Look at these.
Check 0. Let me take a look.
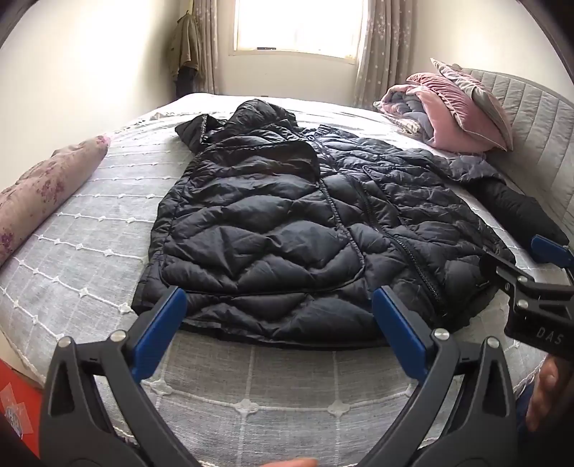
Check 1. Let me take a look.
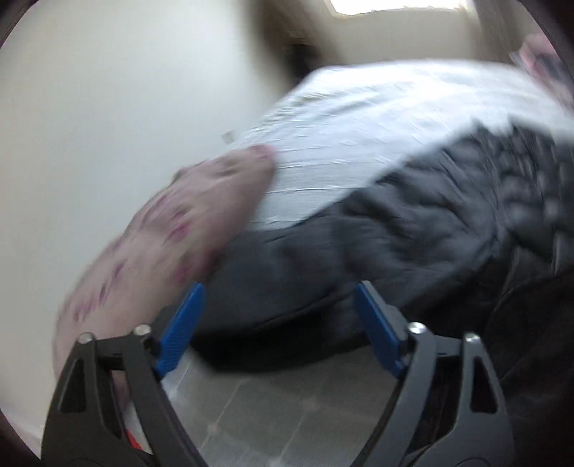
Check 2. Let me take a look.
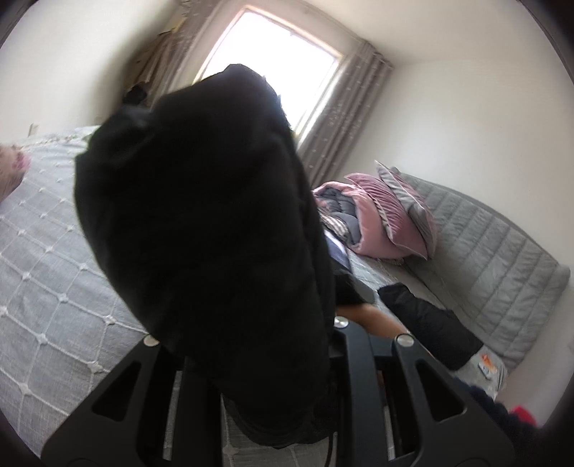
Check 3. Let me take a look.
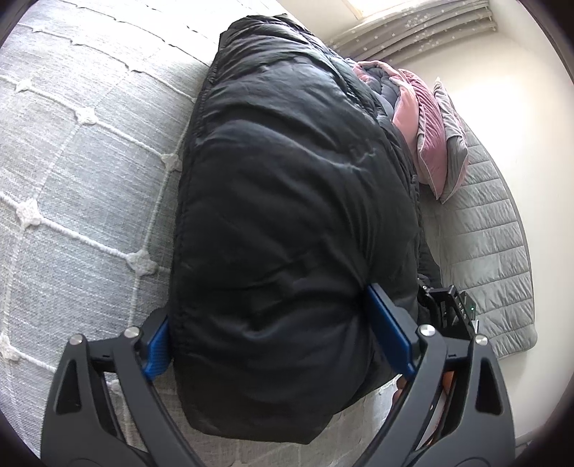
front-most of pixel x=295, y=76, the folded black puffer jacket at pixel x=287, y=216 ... folded black puffer jacket at pixel x=287, y=216
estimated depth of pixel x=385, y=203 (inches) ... 4.2
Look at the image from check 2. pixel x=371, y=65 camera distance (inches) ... 82.1
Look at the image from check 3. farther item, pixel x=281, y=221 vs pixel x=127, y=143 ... pixel x=127, y=143
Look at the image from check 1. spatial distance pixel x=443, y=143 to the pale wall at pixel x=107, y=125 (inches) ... 52.6
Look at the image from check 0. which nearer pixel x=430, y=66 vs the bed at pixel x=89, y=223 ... bed at pixel x=89, y=223
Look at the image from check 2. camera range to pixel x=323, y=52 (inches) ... 83.3
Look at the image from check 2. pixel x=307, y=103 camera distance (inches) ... 93.8
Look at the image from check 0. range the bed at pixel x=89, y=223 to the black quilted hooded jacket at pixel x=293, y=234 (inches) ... 13.7
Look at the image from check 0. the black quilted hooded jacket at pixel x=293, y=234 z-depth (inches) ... 9.6
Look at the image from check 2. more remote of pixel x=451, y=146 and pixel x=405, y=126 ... pixel x=405, y=126
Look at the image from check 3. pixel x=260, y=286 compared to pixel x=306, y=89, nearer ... pixel x=260, y=286
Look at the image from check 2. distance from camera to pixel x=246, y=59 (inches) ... 77.6
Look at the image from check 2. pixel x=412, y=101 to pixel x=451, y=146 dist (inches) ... 33.0
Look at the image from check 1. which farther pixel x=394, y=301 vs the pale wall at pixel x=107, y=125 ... pale wall at pixel x=107, y=125
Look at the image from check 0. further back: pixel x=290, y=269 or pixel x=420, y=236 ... pixel x=420, y=236
